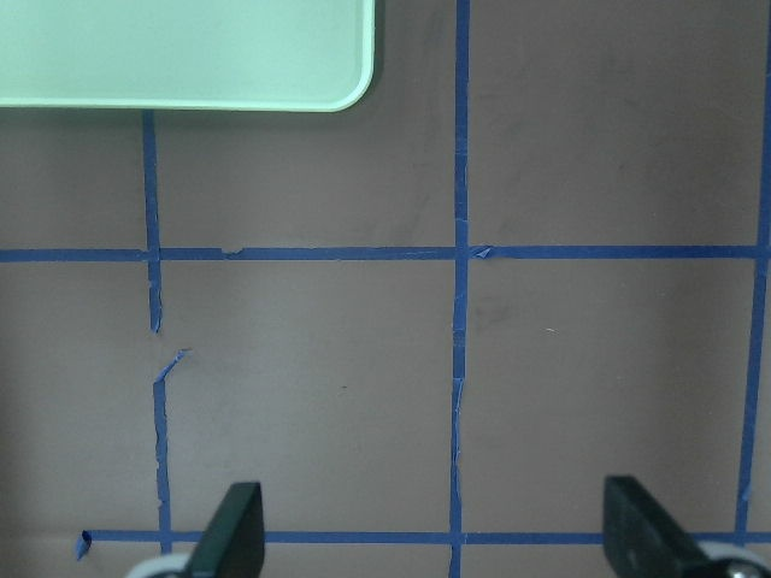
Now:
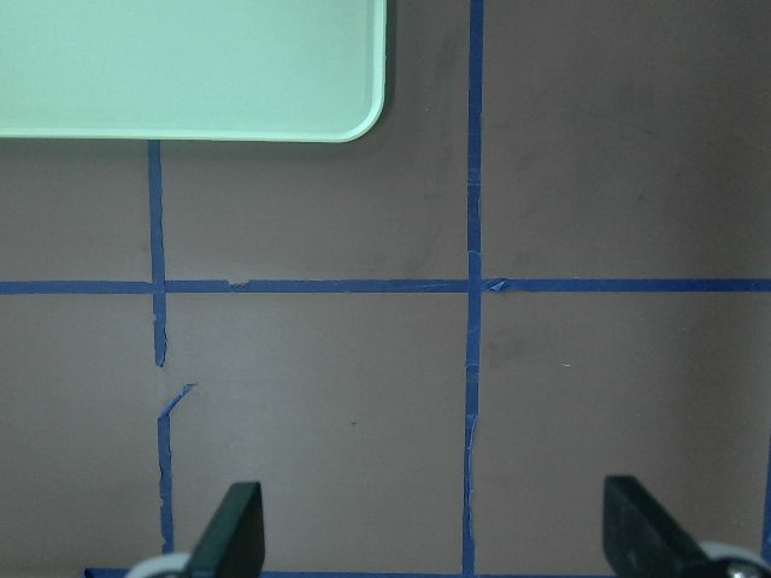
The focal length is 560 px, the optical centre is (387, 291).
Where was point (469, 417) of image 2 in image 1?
[456, 380]
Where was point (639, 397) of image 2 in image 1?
[620, 361]
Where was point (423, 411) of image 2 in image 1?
[412, 375]
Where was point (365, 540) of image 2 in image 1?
[356, 500]
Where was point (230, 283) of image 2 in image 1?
[224, 251]
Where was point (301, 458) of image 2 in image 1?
[294, 421]
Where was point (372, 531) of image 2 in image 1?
[363, 492]
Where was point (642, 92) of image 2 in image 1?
[624, 63]
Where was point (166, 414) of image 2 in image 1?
[162, 379]
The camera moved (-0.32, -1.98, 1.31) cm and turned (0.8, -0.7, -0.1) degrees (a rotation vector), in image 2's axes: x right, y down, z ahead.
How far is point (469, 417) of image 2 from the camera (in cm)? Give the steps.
Match in image 1: (456, 380)
Lens distortion: small
Corrected for the turn = (456, 380) rotated by (-0.8, 0.7, 0.1) degrees = (463, 388)
Shift in y = 388 − 417 = -29 px
Pixels from centre = 388 − 291 = 97 px
Depth = (focal length × move down − pixels from centre × move ahead) / shift = (560 × (-1.98) − 97 × 1.31) / (-29) = (-1108.8 − 127.07) / (-29) = -1235.87 / (-29) = 42.6 cm
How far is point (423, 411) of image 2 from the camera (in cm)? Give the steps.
Match in image 1: (412, 375)
Lens distortion: small
Corrected for the turn = (412, 375) rotated by (-0.8, 0.7, 0.1) degrees = (419, 383)
Shift in y = 383 − 411 = -28 px
Pixels from centre = 383 − 291 = 92 px
Depth = (focal length × move down − pixels from centre × move ahead) / shift = (560 × (-1.98) − 92 × 1.31) / (-28) = (-1108.8 − 120.52) / (-28) = -1229.32 / (-28) = 43.9 cm
